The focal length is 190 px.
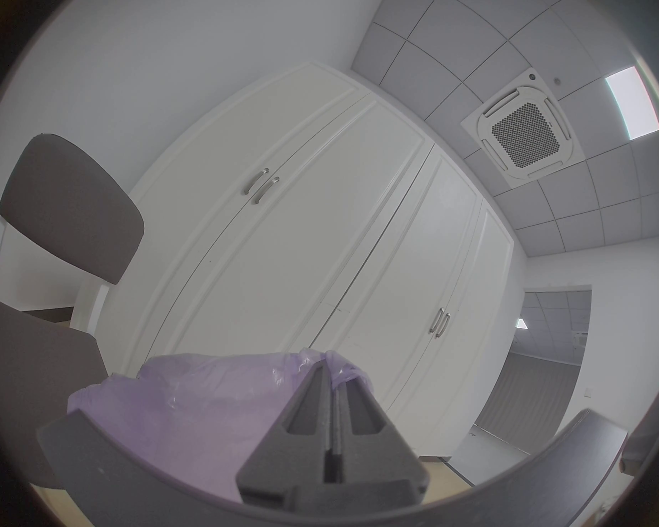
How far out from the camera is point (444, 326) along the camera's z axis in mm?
636

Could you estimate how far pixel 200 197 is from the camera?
0.473 metres

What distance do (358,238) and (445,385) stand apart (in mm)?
730

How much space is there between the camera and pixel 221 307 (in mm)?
462

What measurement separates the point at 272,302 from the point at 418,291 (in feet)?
1.620

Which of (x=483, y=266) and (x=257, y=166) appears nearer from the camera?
(x=257, y=166)

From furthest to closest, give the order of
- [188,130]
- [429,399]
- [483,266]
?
[483,266]
[429,399]
[188,130]

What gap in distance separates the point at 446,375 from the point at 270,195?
0.967 metres

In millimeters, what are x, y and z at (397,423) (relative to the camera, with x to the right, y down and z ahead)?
(267, 626, 554)

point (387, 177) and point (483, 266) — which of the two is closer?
point (387, 177)

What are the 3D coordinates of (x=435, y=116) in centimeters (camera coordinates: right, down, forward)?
(103.3, -144.7, 136.2)

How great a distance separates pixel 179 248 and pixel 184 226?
0.066m

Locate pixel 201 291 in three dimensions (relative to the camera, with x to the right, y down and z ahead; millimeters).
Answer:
(-358, 77, 451)

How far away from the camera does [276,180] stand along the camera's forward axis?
0.529m

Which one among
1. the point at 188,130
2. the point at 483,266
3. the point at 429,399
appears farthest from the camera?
the point at 483,266

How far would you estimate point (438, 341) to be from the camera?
24.66 inches

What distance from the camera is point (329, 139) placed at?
0.595 metres

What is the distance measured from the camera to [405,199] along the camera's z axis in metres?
0.645

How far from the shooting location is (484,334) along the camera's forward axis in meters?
0.704

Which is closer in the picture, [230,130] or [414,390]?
[230,130]

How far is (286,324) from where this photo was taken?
50.1cm

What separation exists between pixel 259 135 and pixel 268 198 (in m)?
0.250

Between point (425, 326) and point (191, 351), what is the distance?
77.6 centimetres
